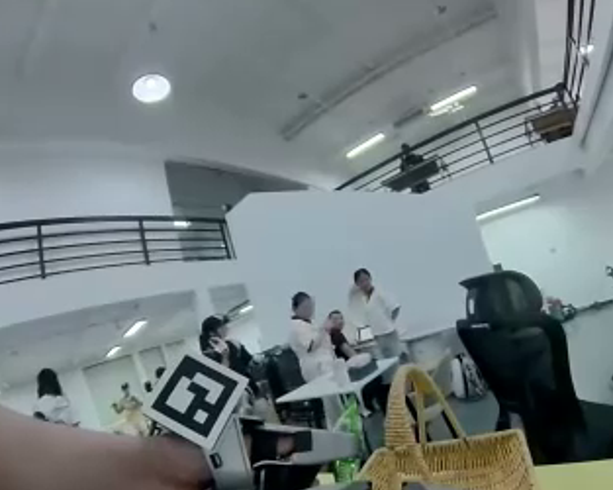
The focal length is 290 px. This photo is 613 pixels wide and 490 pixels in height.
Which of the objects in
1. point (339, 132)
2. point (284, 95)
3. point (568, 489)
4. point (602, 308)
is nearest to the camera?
point (568, 489)

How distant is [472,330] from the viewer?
0.887m

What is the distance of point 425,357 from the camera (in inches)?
107.38

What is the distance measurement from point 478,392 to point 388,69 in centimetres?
612.3

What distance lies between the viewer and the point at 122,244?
451.0 cm

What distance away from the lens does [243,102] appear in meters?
5.960

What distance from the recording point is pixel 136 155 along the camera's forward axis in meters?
5.282

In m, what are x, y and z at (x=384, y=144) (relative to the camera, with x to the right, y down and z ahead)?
(1.914, -2.687, 7.776)

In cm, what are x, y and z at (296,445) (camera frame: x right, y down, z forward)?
(-1.7, 16.9, 22.0)

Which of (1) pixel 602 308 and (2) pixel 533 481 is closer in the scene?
(2) pixel 533 481

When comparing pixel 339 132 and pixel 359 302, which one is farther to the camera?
pixel 339 132

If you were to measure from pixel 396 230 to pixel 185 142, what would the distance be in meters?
4.401

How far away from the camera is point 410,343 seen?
9.411 ft

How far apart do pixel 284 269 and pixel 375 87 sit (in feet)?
14.721

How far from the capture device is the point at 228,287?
5304mm

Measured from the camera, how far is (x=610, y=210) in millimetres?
3561

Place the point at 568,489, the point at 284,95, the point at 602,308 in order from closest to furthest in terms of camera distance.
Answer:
the point at 568,489 → the point at 602,308 → the point at 284,95

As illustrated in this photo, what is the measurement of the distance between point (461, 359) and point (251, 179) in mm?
5931

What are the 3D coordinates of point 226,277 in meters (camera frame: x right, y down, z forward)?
(-1.388, 0.518, 5.275)

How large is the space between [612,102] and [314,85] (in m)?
5.131

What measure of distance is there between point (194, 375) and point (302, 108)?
23.211ft

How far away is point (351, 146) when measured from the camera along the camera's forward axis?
26.305 ft

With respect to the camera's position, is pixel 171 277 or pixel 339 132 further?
pixel 339 132
